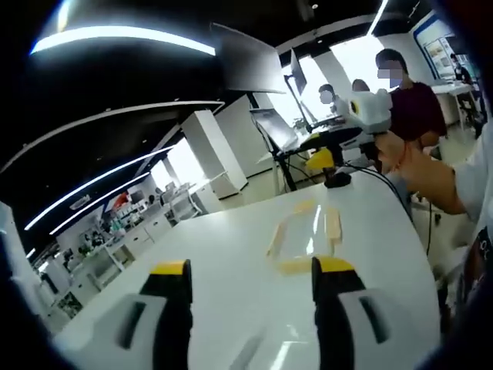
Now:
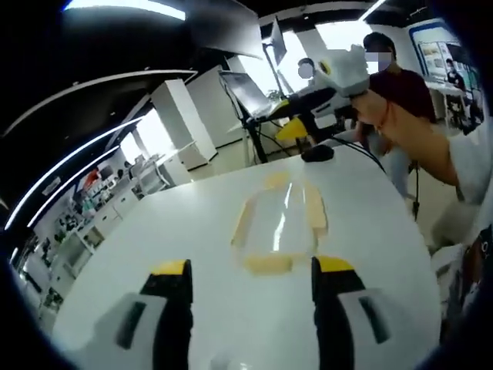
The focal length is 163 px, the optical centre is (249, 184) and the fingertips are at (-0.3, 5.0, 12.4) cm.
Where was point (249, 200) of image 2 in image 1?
[280, 223]
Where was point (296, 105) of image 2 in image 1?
[324, 140]
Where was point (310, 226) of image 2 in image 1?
[329, 240]
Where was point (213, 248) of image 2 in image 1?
[250, 261]
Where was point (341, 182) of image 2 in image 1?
[356, 203]
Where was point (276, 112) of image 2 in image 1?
[303, 145]
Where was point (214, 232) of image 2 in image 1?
[251, 248]
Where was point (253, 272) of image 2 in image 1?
[284, 275]
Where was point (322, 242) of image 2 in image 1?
[337, 250]
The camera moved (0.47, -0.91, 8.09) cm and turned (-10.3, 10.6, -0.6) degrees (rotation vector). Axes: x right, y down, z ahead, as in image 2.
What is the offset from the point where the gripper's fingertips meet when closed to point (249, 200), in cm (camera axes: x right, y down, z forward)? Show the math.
Same point in image 1: (280, 223)
Lens distortion: small
Without the rotation = (280, 223) rotated by (10.3, -10.6, 0.6) degrees = (249, 193)
Disparity in y = 193 - 200 = -7 px, too small to triangulate
Estimated depth ≈ 39.0 cm
Right of the camera = (x - centre x) × depth / focal length = (249 - 249) × 39.0 / 163 = 0.0 cm
Down from the camera = (y - centre y) × depth / focal length = (200 - 184) × 39.0 / 163 = 3.8 cm
From the fingertips = (right, down, depth) - fingertips = (0.0, 3.8, 39.0) - (-0.3, 5.0, 12.4) = (0.3, -1.2, 26.6) cm
Between the fingers? no
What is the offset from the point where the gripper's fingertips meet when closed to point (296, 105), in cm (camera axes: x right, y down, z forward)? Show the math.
Same point in image 1: (324, 140)
Lens distortion: too large to triangulate
Estimated depth ≈ 23.5 cm
Right of the camera ≈ 7.6 cm
Down from the camera ≈ -12.9 cm
From the fingertips = (right, down, depth) - fingertips = (7.6, -12.9, 23.5) - (-0.3, 5.0, 12.4) = (7.9, -17.9, 11.1) cm
Between the fingers? no
